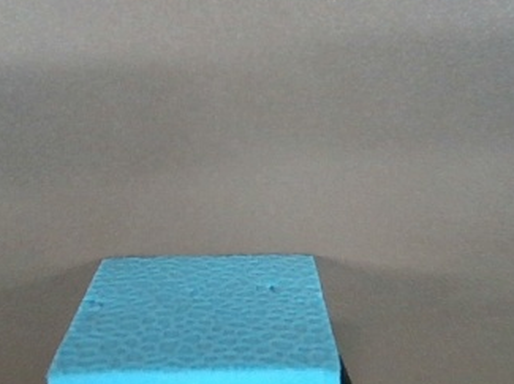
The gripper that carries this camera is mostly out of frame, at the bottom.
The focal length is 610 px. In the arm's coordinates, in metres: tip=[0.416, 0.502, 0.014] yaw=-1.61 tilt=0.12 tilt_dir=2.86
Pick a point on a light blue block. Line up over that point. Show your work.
Light blue block: pixel (198, 334)
Where the gripper would land: (206, 378)
Gap right in the picture ≈ 0.001 m
Gap up in the picture ≈ 0.028 m
Picture right, in the arm's axes = (cos(yaw), sin(yaw)) = (cos(-1.61), sin(-1.61)) = (-0.039, -0.999)
Picture up, in the arm's axes = (-sin(yaw), cos(yaw)) = (0.999, -0.039)
Move = gap right × picture right + gap up × picture up = 0.001 × (-0.039, -0.999) + 0.028 × (0.999, -0.039) = (0.028, -0.002) m
Goal = tip + move = (0.416, 0.502) + (0.028, -0.002) = (0.444, 0.500) m
Length of the move = √(0.028² + (-0.002)²) = 0.028 m
Already lined up (within 0.02 m)? 0.028 ≥ 0.02, so no
